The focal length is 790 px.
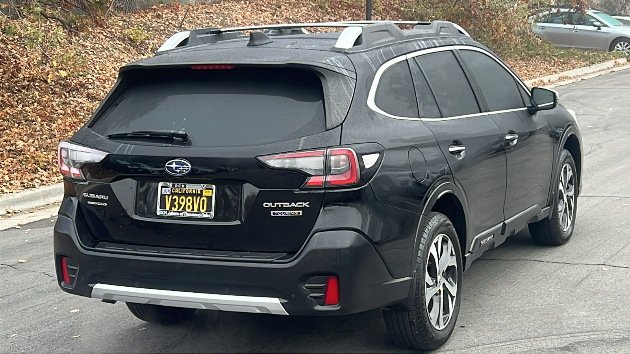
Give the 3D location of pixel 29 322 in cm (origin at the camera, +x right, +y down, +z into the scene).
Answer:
(-190, 97, 529)

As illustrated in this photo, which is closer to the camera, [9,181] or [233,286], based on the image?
[233,286]

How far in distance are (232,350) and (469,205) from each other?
1.67 metres

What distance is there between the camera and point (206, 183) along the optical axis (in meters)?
3.92

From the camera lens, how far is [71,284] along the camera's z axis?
427cm

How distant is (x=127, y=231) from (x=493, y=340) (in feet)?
7.17

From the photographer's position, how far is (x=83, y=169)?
425 centimetres

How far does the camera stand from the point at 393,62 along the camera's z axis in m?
4.54

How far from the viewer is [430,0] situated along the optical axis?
23250mm

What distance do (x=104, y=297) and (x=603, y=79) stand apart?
1988 centimetres

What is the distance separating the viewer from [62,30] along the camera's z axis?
1377 centimetres

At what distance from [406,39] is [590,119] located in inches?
431

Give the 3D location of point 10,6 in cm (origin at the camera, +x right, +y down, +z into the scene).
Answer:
(-463, -260, 1208)

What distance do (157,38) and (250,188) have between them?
14506 mm

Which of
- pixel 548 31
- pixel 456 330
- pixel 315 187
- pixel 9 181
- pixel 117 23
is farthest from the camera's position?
pixel 548 31

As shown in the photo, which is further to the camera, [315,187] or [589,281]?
[589,281]

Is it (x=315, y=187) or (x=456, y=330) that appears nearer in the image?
(x=315, y=187)

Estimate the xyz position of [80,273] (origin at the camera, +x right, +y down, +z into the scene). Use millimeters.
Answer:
(-1241, 509, 4191)

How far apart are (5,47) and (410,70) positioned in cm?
1197

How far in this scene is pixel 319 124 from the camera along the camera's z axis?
3.90 meters

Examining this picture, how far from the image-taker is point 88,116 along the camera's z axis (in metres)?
12.9

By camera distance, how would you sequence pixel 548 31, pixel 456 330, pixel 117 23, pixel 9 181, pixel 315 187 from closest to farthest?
1. pixel 315 187
2. pixel 456 330
3. pixel 9 181
4. pixel 117 23
5. pixel 548 31

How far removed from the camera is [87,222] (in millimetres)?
4262
